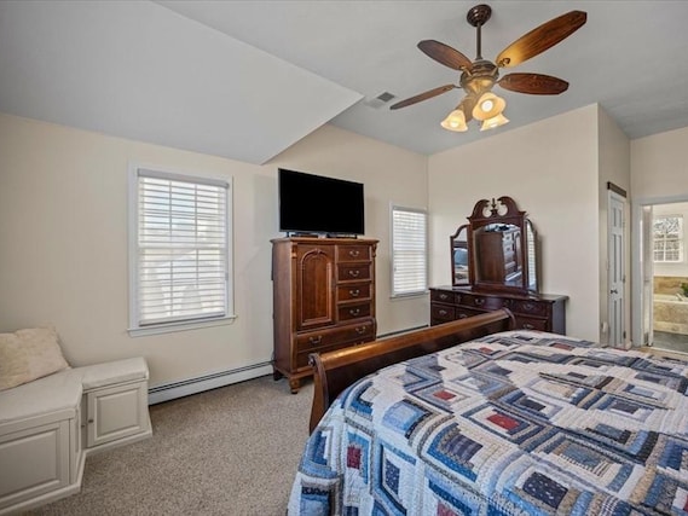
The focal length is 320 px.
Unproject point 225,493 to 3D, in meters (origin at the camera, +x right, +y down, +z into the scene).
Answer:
(-0.67, 1.34, 1.84)

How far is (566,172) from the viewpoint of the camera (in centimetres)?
357

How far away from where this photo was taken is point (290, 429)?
8.17 feet

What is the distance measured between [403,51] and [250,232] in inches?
87.8

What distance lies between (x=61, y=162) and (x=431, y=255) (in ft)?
14.7

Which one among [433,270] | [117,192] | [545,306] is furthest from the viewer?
[433,270]

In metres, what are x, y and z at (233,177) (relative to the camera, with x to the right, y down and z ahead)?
(-1.14, -0.84, 3.38)

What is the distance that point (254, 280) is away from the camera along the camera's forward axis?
353cm

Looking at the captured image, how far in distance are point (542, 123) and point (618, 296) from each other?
234cm

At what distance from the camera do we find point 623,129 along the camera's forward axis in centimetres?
399

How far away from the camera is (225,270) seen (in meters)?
3.35

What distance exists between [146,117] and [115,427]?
235cm

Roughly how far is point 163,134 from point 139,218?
761 millimetres

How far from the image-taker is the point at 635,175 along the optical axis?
4319mm

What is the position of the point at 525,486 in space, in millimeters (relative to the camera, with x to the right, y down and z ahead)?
(481, 604, 827)

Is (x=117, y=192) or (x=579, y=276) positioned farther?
(x=579, y=276)

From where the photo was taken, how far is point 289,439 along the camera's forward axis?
236cm

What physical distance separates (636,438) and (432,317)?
3.54 meters

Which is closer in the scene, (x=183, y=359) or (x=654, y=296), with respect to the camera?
(x=183, y=359)

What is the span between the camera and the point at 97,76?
2.24 meters

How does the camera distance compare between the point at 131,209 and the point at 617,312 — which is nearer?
the point at 131,209

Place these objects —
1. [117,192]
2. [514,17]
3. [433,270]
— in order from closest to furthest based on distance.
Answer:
1. [514,17]
2. [117,192]
3. [433,270]

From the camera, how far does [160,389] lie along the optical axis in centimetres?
297
